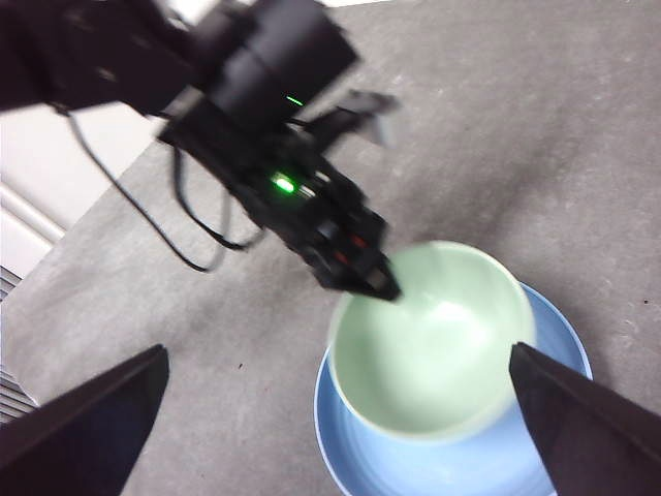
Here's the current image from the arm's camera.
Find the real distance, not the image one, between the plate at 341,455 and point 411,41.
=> about 57.1 cm
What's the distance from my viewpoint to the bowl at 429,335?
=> about 34.4 cm
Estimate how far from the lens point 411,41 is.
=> about 67.9 cm
